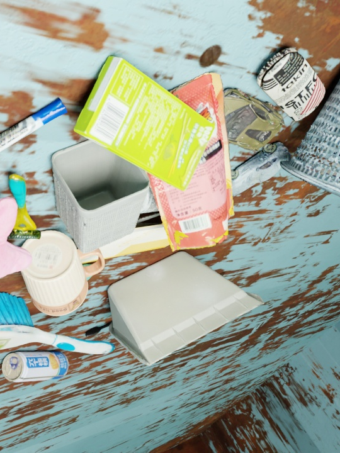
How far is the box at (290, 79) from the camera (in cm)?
76.7
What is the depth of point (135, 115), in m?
0.61
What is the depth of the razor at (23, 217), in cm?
67.7
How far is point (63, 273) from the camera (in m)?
0.76
